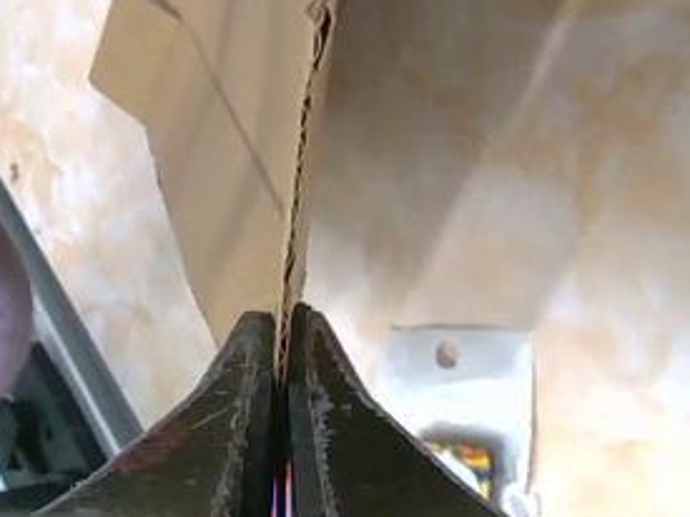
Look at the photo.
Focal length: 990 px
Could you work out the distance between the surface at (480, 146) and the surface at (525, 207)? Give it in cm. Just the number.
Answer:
2.2
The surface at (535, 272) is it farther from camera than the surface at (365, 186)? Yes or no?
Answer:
no
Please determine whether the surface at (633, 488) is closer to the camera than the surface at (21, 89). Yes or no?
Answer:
yes
